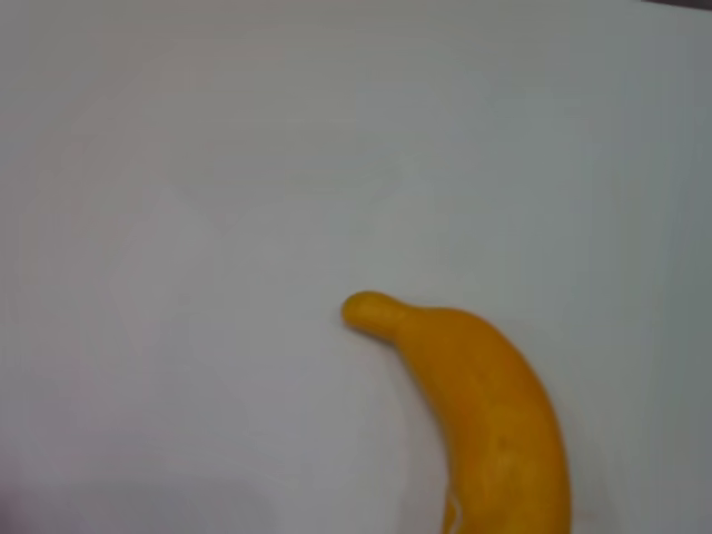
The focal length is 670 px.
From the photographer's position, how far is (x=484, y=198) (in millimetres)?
320

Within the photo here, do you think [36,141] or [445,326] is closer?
[445,326]

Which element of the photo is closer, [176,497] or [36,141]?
[176,497]

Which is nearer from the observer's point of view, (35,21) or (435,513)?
(435,513)

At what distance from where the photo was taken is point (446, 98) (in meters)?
0.36

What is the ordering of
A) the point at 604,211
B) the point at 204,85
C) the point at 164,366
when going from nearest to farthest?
the point at 164,366 → the point at 604,211 → the point at 204,85

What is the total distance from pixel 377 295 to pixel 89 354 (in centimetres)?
12.0

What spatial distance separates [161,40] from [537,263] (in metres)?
0.25

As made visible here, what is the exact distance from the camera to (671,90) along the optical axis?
14.05 inches

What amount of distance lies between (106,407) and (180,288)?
58mm

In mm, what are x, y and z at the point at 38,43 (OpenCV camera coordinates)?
(-185, -128, 386)

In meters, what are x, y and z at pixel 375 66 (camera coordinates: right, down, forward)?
(0.007, -0.112, 0.372)

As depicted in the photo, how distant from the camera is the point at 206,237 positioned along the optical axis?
311mm

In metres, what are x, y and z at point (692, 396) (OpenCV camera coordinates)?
(0.126, 0.049, 0.261)

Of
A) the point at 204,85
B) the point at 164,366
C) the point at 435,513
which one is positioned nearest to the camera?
the point at 435,513

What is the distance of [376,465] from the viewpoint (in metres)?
0.25

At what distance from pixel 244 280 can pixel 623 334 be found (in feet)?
0.53

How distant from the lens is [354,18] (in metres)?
0.39

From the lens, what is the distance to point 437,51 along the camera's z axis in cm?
37.7

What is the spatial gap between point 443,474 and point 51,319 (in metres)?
0.17

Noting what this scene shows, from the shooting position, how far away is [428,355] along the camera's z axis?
238 mm

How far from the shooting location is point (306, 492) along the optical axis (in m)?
0.24

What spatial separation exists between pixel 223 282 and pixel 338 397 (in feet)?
0.25
